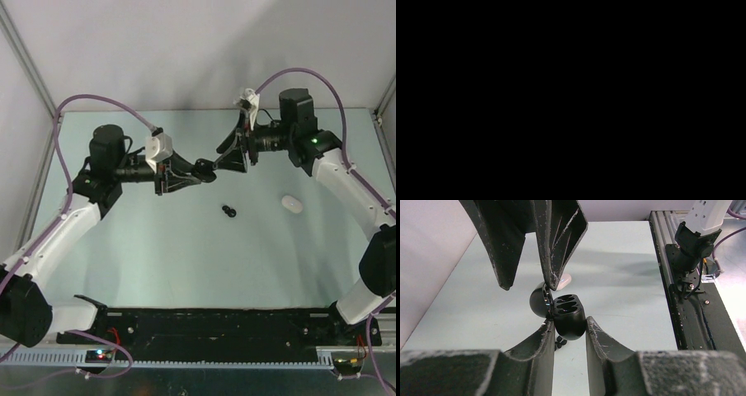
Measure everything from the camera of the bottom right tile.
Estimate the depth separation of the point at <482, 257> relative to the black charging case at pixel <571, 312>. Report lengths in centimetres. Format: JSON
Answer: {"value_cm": 52}
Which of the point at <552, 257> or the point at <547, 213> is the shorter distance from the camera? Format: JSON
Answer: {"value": "point at <547, 213>"}
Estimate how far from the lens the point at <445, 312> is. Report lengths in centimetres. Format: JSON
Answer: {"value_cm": 52}
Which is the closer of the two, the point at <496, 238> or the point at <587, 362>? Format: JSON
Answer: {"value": "point at <587, 362>"}
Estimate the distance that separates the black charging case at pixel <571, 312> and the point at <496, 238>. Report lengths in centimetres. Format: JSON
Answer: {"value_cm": 10}
